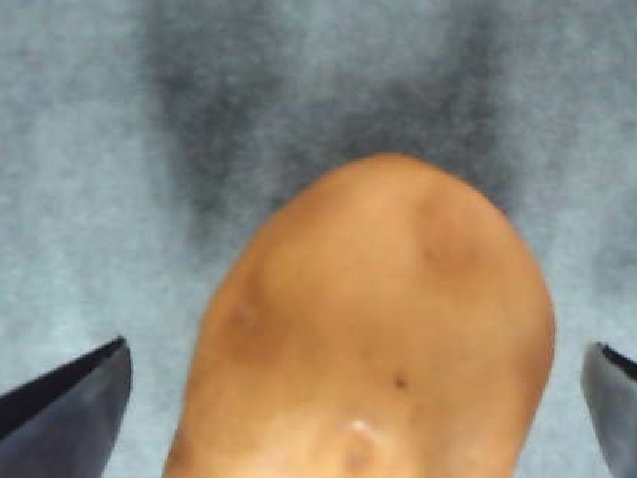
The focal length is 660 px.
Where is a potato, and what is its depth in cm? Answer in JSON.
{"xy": [365, 364], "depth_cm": 10.4}
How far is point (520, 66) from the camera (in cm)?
13.9
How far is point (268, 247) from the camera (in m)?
0.121
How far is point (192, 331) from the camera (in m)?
0.164
